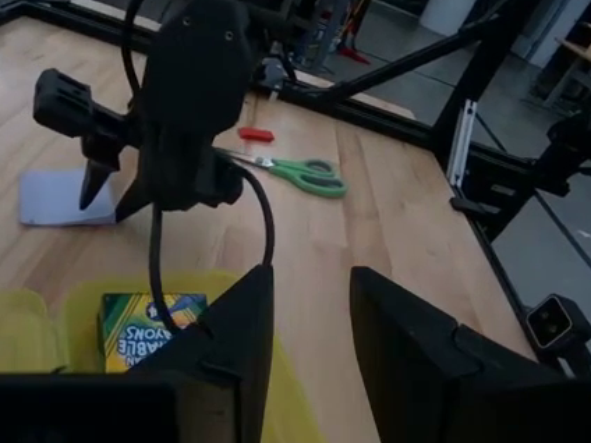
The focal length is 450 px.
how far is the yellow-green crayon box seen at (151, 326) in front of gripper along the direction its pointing 6.0 inches
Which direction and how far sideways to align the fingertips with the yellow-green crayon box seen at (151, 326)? 3.6 inches to the left
